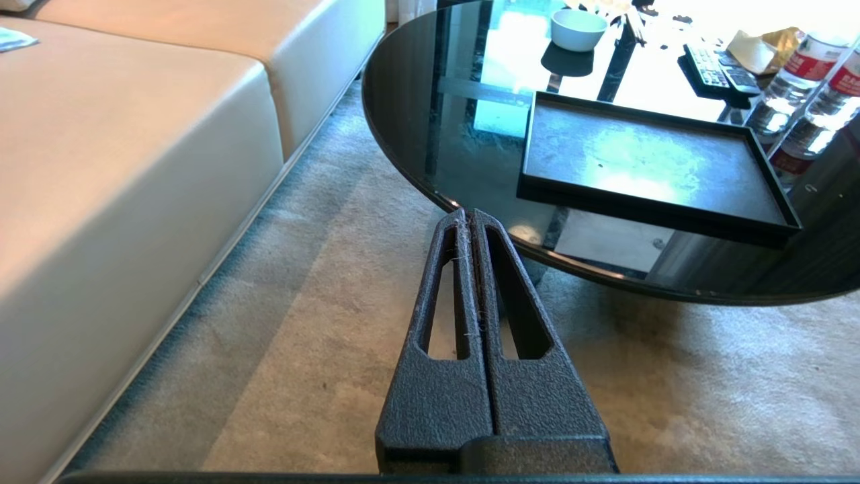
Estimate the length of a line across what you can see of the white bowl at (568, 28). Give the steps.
Physical size ≈ 10.4 cm
Opposite edges: (551, 24), (601, 36)
Size in the image = √((601 - 551)² + (36 - 24)²) = 51 px
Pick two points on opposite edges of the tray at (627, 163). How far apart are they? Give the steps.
Physical size ≈ 35.3 cm
Opposite edges: (526, 146), (781, 191)
Size in the image = √((781 - 526)² + (191 - 146)²) = 259 px
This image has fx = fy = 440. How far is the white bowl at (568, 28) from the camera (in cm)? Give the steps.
Depth = focal length · physical size / size in the image = 440 · 10.4 / 51 = 89.7 cm
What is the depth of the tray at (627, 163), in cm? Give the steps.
Depth = focal length · physical size / size in the image = 440 · 35.3 / 259 = 60.0 cm
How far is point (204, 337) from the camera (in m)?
0.891
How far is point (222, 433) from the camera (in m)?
0.765
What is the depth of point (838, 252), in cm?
53.7
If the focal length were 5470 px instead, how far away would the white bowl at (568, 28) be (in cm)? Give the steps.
Depth = focal length · physical size / size in the image = 5470 · 10.4 / 51 = 1115.5 cm
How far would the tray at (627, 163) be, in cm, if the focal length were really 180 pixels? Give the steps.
Depth = focal length · physical size / size in the image = 180 · 35.3 / 259 = 24.5 cm
